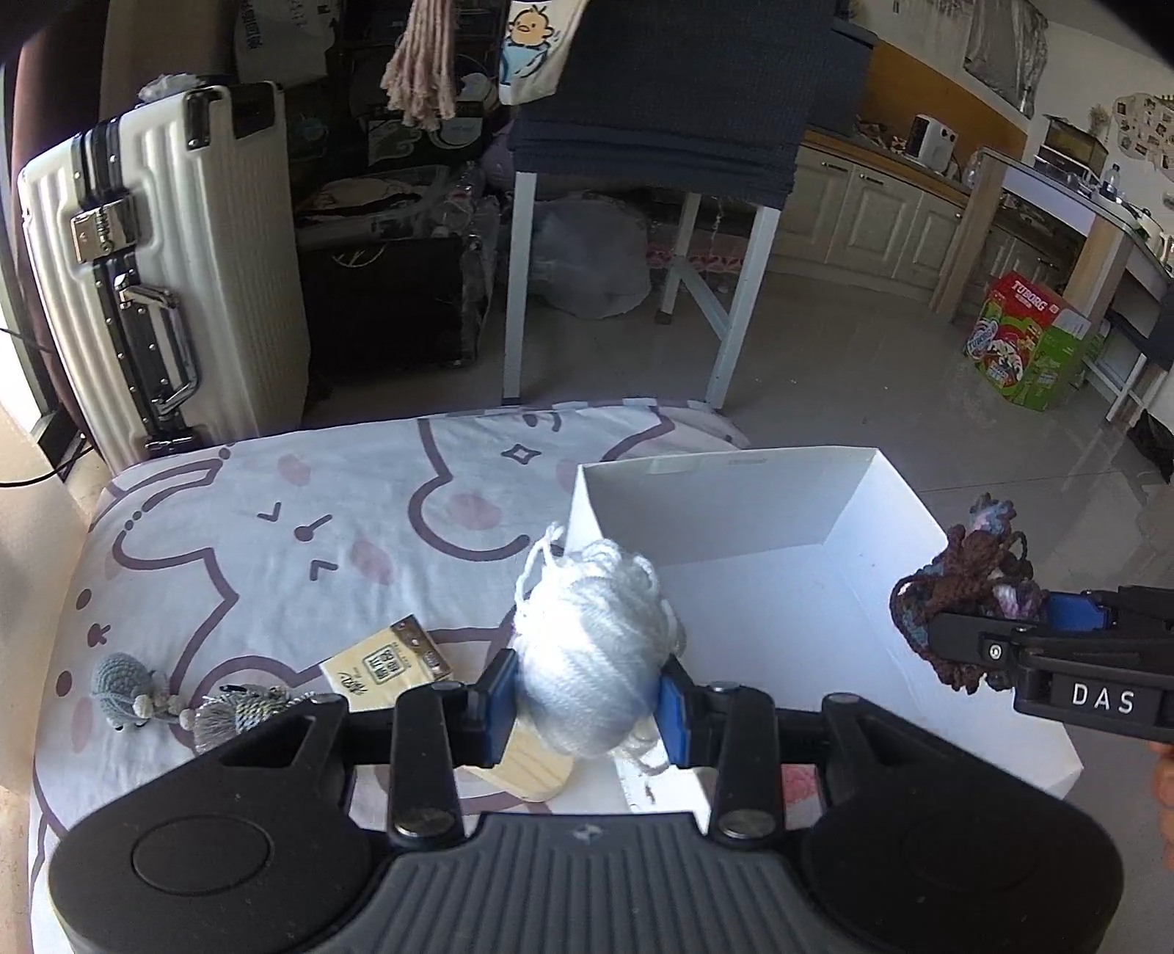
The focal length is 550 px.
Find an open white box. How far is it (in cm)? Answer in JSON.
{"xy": [771, 514], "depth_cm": 42.7}
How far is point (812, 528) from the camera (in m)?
0.459
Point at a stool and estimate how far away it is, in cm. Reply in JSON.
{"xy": [649, 175], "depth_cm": 56.9}
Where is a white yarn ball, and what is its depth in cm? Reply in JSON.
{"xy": [588, 646], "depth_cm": 12.1}
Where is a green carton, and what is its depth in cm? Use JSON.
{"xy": [1028, 346], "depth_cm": 112.9}
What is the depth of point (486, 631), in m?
0.378
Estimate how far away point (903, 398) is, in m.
1.086
